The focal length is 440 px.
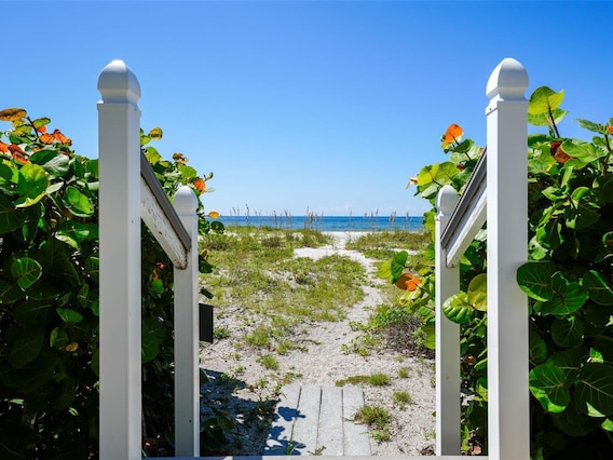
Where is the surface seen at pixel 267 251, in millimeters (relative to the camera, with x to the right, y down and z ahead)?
(-672, 361, 7578)

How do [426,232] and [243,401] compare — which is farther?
[426,232]

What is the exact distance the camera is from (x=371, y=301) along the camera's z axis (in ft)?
15.2

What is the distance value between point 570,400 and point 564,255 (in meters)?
0.28

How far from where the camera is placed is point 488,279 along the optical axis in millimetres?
834

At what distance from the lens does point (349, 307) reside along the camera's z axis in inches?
174

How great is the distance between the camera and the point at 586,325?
820mm

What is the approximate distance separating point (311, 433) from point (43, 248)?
143 cm

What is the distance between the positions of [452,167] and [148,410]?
122cm

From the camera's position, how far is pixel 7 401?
0.99 metres

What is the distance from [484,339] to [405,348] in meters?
2.01

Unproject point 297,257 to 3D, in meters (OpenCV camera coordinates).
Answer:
(-0.15, 0.46, 7.29)

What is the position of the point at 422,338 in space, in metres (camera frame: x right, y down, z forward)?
(0.83, 0.78, 3.13)

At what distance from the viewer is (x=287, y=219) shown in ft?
35.9

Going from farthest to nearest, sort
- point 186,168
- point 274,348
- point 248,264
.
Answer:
point 248,264
point 274,348
point 186,168

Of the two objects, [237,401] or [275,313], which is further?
[275,313]

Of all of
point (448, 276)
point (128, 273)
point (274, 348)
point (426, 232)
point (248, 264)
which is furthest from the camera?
point (426, 232)

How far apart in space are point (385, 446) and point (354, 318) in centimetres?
220

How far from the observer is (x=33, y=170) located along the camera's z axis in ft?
2.74

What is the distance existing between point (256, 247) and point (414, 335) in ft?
16.9

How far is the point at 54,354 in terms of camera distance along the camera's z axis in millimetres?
882

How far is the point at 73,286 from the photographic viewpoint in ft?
2.99

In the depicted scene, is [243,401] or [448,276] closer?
[448,276]
